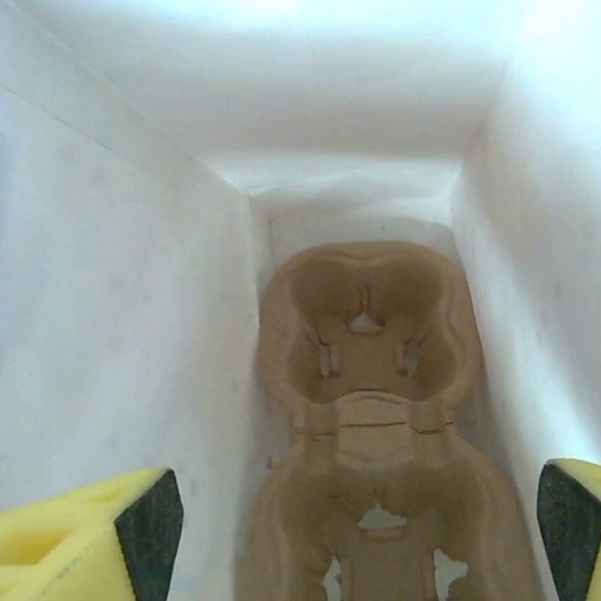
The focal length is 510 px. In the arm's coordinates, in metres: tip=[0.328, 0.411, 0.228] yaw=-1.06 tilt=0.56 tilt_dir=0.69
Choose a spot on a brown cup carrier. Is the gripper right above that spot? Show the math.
Brown cup carrier: pixel (370, 353)
Where the gripper would land: (391, 404)
Error right in the image ~ -0.014 m
Error up in the image ~ 0.023 m
Image right, in the arm's axes = (cos(yaw), sin(yaw)) = (cos(-1.06), sin(-1.06)) = (0.489, -0.872)
Image up, in the arm's axes = (-sin(yaw), cos(yaw)) = (0.872, 0.489)
Move = error right * image right + error up * image up = -0.014 * (0.489, -0.872) + 0.023 * (0.872, 0.489) = (0.013, 0.023) m
Target = tip + move = (0.328, 0.411) + (0.013, 0.023) = (0.341, 0.434) m
Distance to move = sqrt(0.013**2 + 0.023**2) = 0.026 m
Lined up (within 0.02 m)? 0.026 >= 0.02, so no
